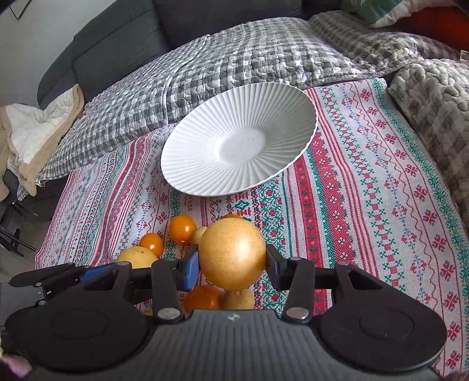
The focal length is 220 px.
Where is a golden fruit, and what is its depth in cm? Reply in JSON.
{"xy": [233, 253], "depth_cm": 11.6}
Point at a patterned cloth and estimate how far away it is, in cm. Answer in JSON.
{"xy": [366, 182], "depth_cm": 18.7}
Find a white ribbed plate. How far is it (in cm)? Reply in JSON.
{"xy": [188, 164], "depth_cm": 28.1}
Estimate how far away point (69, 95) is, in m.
0.835
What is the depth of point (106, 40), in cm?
69.7
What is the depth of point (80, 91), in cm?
84.9
